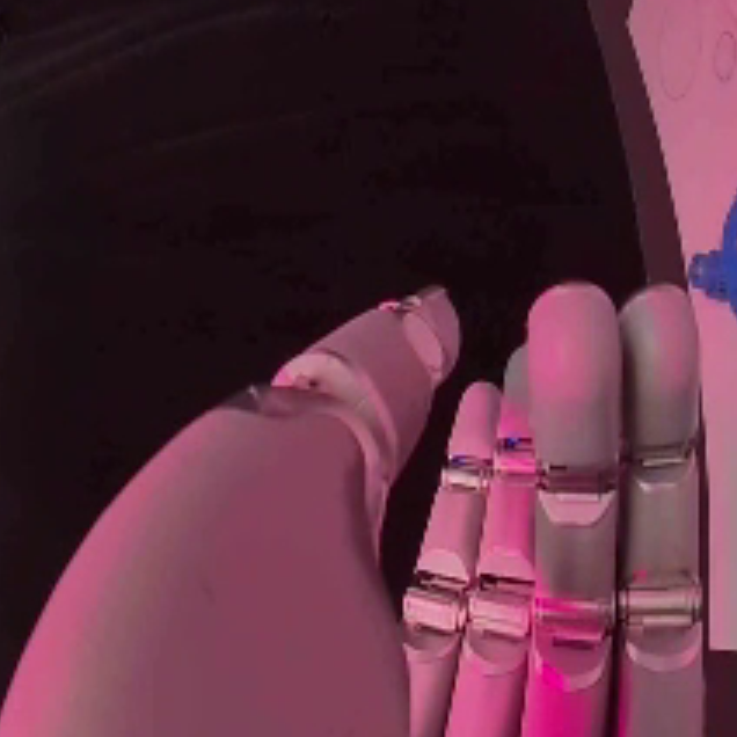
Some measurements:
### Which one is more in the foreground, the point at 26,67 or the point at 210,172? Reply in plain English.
Should be the point at 210,172.

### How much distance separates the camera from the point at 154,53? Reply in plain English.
Depth: 104.0 cm.

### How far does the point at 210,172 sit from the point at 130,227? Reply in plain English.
Around 17.8 cm, point to point.

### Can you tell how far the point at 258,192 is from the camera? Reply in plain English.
Its depth is about 81.7 cm.

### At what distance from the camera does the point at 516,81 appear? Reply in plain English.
Its depth is about 82.6 cm.

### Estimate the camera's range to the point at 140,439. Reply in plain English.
Maybe 69.8 cm.

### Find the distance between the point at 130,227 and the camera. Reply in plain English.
Looks like 85.0 cm.

